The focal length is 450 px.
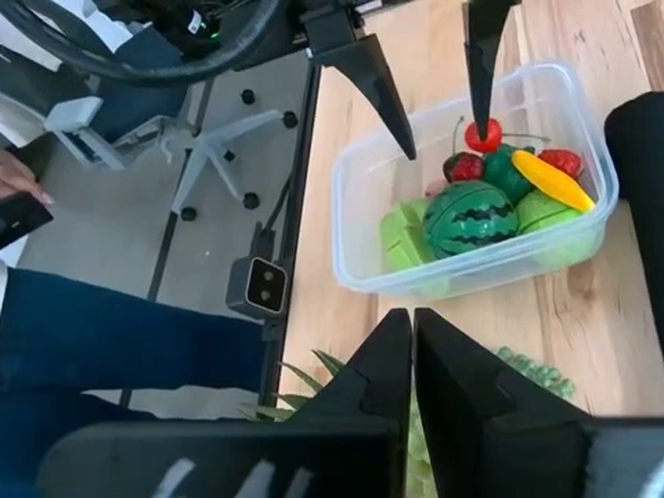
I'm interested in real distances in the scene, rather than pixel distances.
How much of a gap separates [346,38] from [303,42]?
2.0cm

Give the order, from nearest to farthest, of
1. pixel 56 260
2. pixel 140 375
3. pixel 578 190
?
pixel 578 190 → pixel 140 375 → pixel 56 260

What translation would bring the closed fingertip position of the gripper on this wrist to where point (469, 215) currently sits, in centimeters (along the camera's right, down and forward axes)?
(6.2, -3.9, 15.4)

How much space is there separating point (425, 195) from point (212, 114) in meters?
2.219

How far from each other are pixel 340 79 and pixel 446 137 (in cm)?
24.0

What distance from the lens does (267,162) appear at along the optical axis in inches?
75.70

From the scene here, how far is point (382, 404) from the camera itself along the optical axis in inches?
2.40

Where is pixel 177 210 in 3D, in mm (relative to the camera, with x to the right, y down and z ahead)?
(-691, -172, 2094)

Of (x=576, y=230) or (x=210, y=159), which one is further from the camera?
(x=210, y=159)

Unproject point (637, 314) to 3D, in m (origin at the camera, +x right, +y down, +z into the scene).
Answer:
(0.186, 0.040, 0.256)

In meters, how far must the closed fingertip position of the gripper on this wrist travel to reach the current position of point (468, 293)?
0.232

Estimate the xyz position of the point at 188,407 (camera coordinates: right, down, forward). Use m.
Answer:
(-0.502, 0.560, 1.627)

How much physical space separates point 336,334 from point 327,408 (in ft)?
1.052

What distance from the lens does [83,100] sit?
1474 millimetres

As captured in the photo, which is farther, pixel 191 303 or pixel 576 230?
pixel 191 303

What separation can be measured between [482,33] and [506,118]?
4.74 inches

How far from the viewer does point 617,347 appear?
0.256 meters

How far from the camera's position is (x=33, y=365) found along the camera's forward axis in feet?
2.027

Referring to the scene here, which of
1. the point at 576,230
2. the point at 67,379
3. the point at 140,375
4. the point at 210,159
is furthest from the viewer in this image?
the point at 210,159

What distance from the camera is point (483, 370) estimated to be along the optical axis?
2.76 inches

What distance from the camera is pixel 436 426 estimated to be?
79 millimetres

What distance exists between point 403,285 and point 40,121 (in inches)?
72.75

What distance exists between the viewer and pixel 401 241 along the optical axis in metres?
0.324

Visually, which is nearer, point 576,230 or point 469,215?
point 576,230

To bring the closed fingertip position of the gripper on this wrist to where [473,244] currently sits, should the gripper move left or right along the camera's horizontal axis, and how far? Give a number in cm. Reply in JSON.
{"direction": "right", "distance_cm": 6.4}

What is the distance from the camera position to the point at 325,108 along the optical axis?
511mm

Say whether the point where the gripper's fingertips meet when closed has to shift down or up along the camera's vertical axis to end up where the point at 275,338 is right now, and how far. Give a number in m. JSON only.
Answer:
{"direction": "down", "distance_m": 0.060}
